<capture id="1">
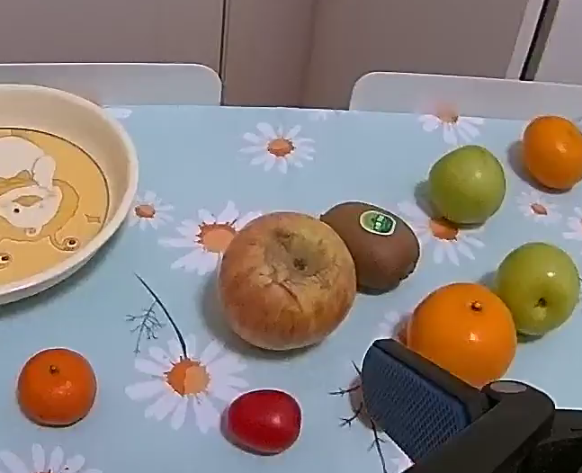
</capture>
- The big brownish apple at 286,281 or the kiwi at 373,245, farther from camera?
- the kiwi
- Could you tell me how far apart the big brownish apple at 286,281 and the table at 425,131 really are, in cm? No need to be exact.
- 25 centimetres
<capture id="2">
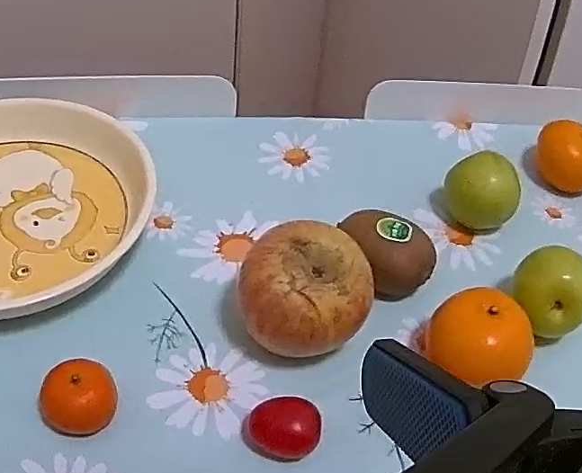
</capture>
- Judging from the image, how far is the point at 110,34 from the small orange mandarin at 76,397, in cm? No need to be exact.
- 121 centimetres
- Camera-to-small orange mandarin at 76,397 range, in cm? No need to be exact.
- 30 centimetres
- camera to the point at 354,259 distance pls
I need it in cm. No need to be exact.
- 35 centimetres
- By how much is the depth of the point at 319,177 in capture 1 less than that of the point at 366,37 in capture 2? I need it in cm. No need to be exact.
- 67 centimetres
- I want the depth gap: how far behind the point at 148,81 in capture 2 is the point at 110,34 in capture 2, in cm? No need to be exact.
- 88 centimetres
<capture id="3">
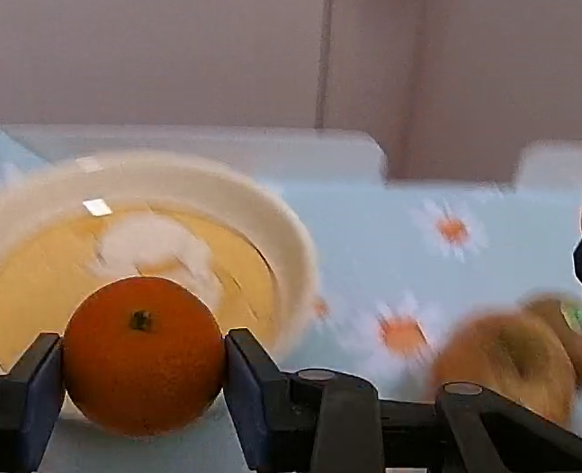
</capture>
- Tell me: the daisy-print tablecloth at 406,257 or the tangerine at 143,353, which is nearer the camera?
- the tangerine
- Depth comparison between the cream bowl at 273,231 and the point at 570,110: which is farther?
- the point at 570,110
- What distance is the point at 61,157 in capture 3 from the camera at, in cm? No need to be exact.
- 43 centimetres
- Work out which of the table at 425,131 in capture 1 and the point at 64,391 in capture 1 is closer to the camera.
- the point at 64,391 in capture 1
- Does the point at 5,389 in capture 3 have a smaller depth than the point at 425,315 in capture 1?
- yes
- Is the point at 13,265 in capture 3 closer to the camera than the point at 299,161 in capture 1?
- yes
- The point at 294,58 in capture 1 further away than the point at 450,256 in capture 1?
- yes
